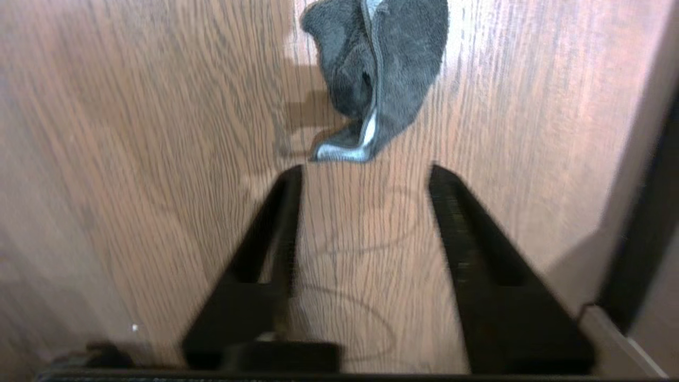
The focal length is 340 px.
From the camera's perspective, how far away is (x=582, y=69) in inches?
12.57

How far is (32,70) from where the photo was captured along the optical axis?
12.23 inches

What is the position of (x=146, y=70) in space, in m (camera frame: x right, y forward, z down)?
(-0.178, 0.312, -0.107)

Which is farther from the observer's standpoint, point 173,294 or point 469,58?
point 173,294

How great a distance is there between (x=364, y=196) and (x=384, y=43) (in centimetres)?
16.7

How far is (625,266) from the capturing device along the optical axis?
39.6cm

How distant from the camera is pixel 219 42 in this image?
30.4cm

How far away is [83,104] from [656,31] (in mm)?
530

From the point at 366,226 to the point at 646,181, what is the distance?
0.302m

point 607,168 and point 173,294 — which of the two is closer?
point 607,168

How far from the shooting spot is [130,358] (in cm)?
47.9

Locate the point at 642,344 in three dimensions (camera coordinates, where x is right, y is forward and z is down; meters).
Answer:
(0.337, 0.380, 0.176)

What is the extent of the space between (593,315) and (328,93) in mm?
435

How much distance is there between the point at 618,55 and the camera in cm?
31.3

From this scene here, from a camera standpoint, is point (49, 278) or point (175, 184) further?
point (49, 278)

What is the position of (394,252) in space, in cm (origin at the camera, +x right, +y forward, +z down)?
(6.3, 40.7, 7.6)

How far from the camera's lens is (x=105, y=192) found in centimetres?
36.5

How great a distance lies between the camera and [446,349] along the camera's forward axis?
48.7 centimetres

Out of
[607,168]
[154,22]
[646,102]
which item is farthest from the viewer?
[607,168]

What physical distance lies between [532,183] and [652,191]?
0.388ft

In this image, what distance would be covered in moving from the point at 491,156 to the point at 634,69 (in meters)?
0.146

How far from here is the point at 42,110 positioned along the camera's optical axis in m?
0.326

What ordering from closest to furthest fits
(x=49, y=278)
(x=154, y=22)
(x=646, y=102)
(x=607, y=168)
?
(x=154, y=22)
(x=646, y=102)
(x=607, y=168)
(x=49, y=278)
